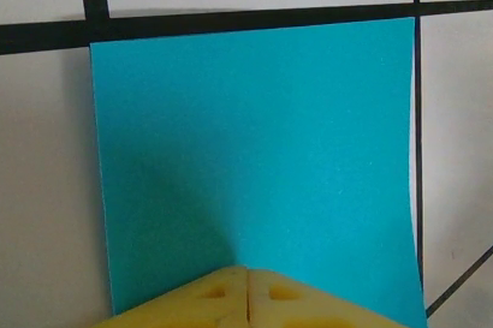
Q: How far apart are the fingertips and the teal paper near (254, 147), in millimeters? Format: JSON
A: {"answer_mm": 29}
